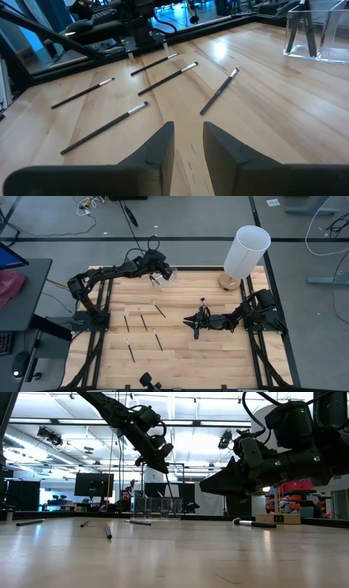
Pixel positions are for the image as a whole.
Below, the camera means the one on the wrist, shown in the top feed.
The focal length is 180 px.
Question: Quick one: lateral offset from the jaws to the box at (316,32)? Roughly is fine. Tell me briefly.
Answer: Probably 21 cm right.

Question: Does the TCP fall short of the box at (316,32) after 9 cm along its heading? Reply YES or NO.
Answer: YES

